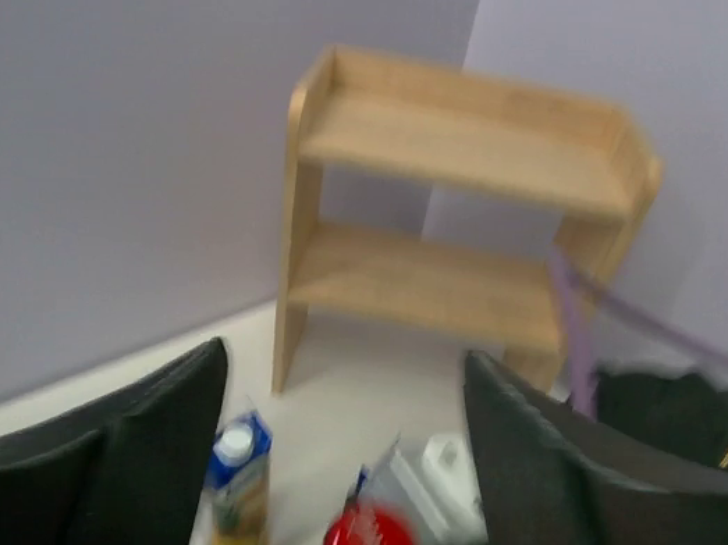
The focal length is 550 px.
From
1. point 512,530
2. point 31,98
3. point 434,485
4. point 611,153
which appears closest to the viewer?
point 512,530

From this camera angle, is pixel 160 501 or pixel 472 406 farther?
pixel 472 406

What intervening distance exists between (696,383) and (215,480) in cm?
43.7

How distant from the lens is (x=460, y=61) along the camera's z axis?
3.296 ft

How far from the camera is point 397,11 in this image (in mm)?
853

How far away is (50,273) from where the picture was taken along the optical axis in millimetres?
724

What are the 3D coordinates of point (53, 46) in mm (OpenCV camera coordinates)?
(-332, -242, 587)

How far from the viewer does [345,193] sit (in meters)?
1.003

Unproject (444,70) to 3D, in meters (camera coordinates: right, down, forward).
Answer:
(0.106, -0.265, 0.721)

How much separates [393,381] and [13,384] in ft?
1.891

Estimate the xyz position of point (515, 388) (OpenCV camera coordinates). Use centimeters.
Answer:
(3.1, 2.3, 10.9)

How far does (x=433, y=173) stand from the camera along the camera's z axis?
597 mm

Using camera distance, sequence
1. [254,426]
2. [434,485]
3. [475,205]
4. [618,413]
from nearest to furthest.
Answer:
[434,485] < [618,413] < [254,426] < [475,205]

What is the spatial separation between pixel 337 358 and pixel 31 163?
53.5cm

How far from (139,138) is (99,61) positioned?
10.5 centimetres

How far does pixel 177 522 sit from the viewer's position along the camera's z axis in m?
0.113

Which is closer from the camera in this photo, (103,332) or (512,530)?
(512,530)

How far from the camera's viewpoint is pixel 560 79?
2.897ft

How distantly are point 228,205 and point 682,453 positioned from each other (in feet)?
2.459

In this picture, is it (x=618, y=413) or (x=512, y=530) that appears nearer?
(x=512, y=530)

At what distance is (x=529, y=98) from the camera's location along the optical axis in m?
0.721

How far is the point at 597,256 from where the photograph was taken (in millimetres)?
659

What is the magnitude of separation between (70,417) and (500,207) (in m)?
1.036
